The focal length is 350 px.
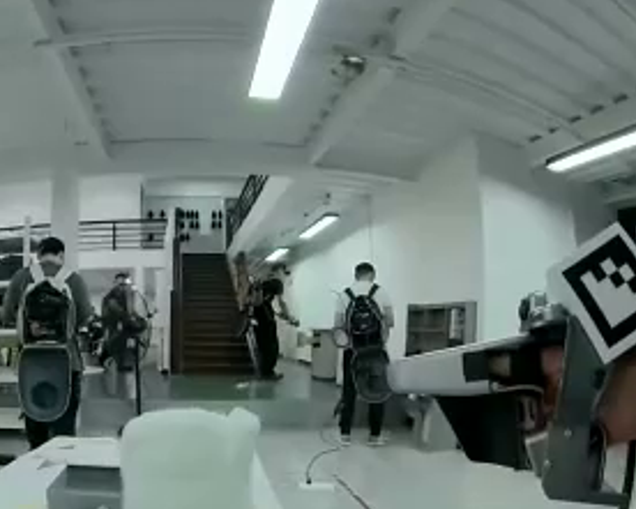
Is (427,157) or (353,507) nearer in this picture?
(353,507)

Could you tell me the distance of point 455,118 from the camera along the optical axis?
3.345 m

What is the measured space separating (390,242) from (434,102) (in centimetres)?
188.5

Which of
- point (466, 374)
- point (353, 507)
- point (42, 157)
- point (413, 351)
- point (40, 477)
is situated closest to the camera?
point (466, 374)

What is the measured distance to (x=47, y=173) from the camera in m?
2.864

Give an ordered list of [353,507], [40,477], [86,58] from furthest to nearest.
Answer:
1. [86,58]
2. [353,507]
3. [40,477]

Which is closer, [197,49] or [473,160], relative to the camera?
[197,49]

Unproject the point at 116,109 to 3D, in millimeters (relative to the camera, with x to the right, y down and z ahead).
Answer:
(-1560, -1340, 2688)

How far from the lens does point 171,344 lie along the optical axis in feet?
15.051

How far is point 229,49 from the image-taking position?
92.46 inches

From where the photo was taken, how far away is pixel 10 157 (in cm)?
271.7

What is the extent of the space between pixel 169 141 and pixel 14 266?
75.26 inches

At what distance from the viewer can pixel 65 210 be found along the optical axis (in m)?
2.834

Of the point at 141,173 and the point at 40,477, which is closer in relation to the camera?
the point at 40,477

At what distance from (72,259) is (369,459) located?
324.8cm

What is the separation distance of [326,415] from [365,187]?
116.47 inches

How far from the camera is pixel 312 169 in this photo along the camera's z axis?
385.7cm

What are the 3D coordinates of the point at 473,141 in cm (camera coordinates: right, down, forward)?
(144.7, -106.4, 347.0)

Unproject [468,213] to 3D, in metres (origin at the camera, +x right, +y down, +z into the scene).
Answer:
(1.390, -0.415, 3.485)

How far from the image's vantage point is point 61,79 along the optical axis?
6.251ft

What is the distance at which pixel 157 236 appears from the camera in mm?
5724

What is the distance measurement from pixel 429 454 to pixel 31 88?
4.378 metres

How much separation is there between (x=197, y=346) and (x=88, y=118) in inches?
138.97
